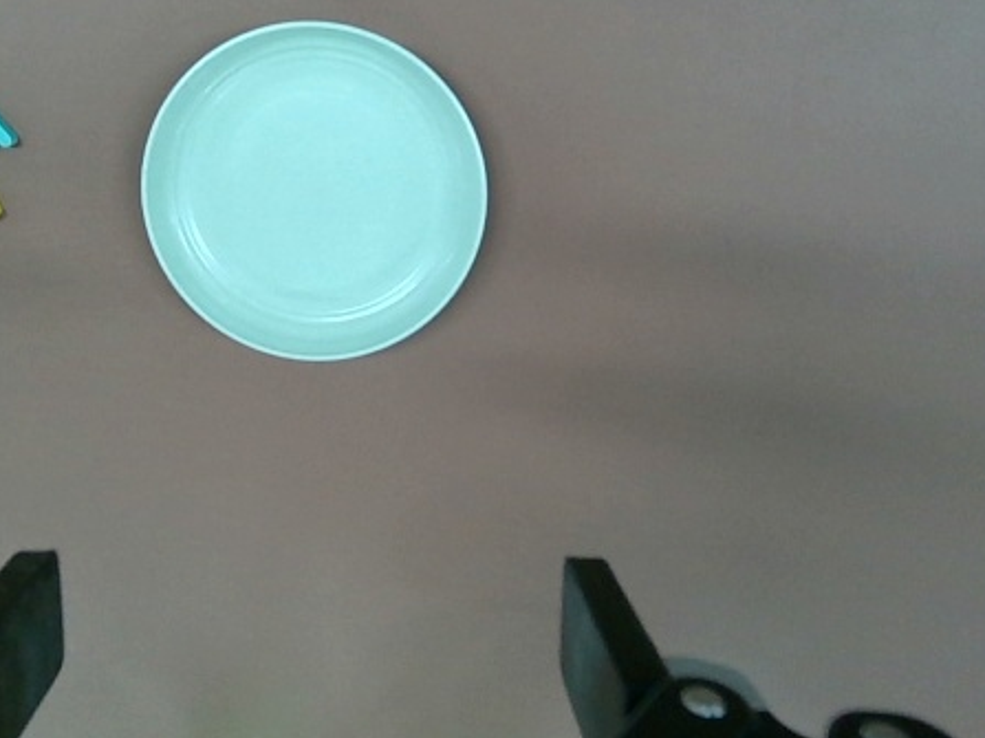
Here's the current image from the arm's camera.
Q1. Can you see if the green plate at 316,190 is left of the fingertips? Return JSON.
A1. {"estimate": true}

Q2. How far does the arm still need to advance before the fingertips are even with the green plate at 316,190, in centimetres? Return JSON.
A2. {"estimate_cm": 35.8}

